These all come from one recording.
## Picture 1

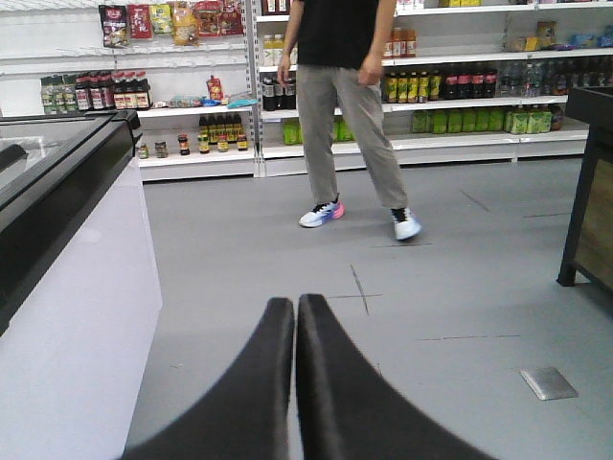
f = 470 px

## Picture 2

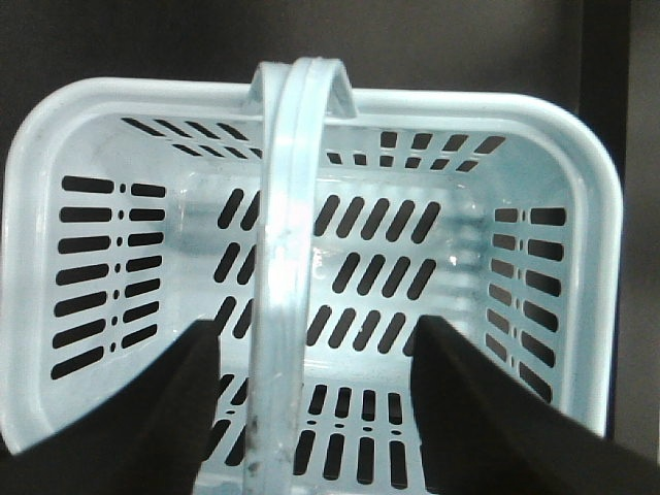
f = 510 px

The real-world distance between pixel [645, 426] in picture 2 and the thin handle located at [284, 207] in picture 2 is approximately 0.3 m.
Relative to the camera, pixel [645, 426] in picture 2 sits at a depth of 0.3 m.
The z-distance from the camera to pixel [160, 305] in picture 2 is 0.4 m.
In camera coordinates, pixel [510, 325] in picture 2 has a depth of 0.3 m.
